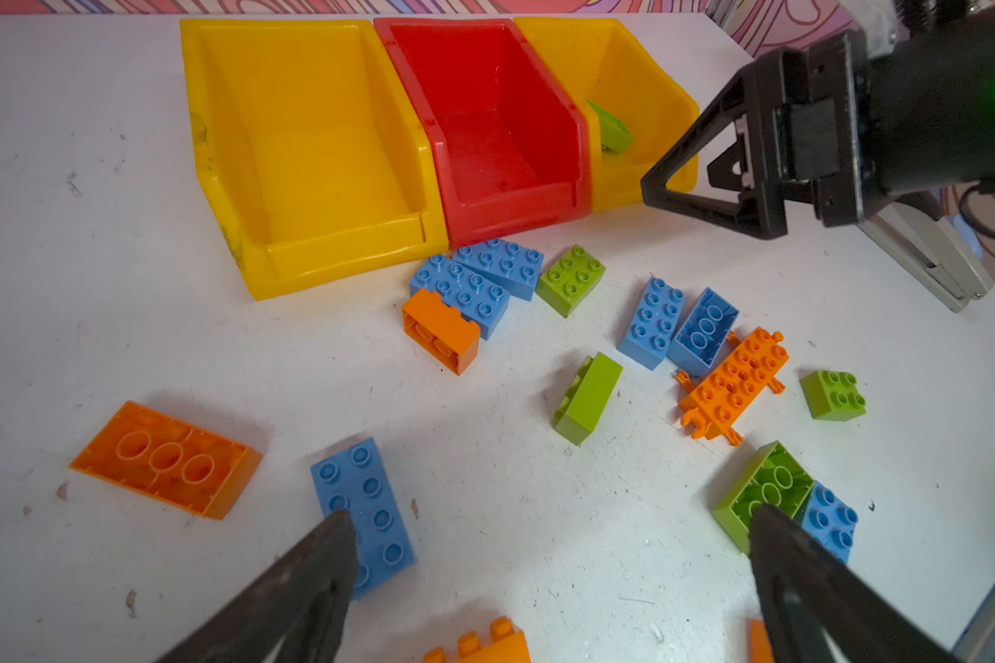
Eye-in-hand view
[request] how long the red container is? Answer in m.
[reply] approximately 0.187 metres
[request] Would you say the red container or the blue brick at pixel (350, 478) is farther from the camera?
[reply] the red container
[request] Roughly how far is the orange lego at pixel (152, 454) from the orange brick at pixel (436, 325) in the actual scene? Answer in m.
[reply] approximately 0.146 metres
